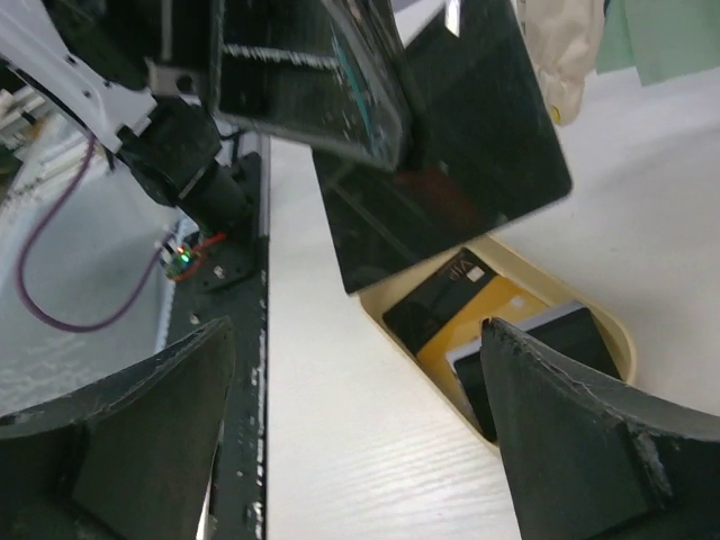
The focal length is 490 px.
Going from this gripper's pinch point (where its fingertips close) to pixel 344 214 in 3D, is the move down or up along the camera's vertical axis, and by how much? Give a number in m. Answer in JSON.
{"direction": "up", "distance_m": 0.034}

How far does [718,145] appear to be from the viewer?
34.3cm

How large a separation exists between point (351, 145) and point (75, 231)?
71.3 centimetres

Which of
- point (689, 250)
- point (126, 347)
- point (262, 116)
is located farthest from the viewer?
point (126, 347)

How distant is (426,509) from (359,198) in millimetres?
228

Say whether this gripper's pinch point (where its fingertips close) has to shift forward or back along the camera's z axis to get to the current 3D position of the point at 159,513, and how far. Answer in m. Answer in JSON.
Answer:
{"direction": "back", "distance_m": 0.058}

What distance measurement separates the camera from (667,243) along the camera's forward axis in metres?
0.320

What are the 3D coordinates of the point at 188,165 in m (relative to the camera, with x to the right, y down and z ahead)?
(-0.158, -0.096, 0.448)

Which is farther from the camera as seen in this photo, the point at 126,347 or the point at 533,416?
the point at 126,347

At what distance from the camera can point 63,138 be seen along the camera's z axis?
0.976 m

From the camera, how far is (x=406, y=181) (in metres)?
0.127

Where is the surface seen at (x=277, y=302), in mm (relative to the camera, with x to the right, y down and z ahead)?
(-76, 30, 450)

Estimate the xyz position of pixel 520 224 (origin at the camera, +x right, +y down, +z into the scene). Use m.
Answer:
(0.126, -0.036, 0.381)

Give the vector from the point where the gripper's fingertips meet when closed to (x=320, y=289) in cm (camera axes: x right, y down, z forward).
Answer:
(-3.4, 0.0, 28.5)

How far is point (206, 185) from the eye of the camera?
488 mm

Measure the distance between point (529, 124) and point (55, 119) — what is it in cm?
124.8

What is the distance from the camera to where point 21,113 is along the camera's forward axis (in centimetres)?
114.5

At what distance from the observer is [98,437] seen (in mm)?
71

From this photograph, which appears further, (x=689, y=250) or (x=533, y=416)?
(x=689, y=250)

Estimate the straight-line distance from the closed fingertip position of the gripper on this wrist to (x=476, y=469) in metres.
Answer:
0.192

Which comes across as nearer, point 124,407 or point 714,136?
point 124,407

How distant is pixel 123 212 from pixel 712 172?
0.673 m

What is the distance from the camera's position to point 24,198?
884 millimetres

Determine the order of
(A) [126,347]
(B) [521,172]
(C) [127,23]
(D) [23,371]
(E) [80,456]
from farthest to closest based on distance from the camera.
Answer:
(D) [23,371], (A) [126,347], (C) [127,23], (B) [521,172], (E) [80,456]

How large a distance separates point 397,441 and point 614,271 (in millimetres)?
185

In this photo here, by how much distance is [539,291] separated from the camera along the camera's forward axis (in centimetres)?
32.7

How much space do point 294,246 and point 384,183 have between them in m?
0.356
